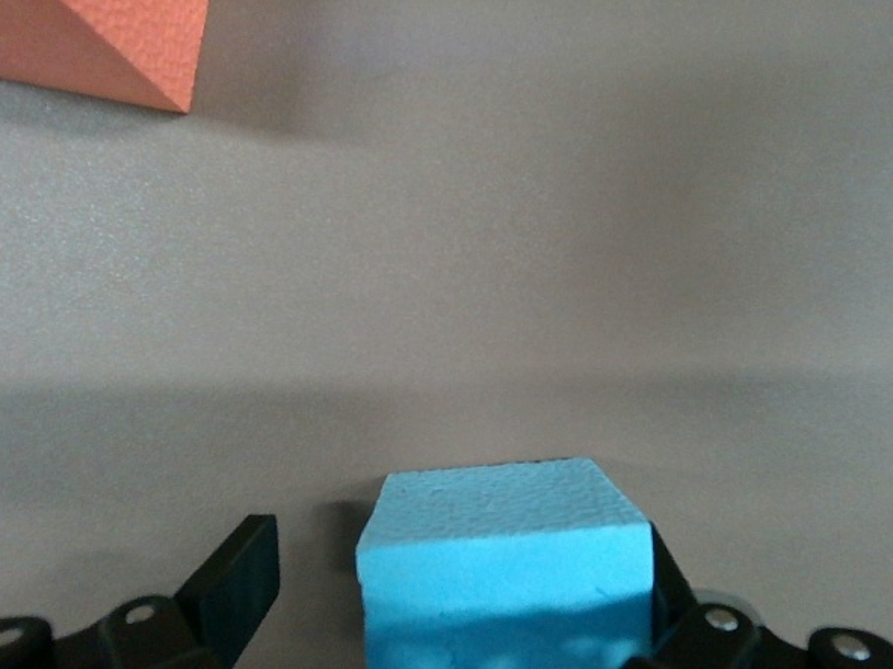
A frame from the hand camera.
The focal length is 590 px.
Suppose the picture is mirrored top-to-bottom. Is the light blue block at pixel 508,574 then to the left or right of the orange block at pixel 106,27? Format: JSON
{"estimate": "right"}

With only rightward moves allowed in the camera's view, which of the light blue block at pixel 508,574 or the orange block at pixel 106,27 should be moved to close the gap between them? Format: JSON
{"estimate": "the orange block"}

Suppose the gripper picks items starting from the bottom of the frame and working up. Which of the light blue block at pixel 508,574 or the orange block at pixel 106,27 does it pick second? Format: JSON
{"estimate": "the orange block"}

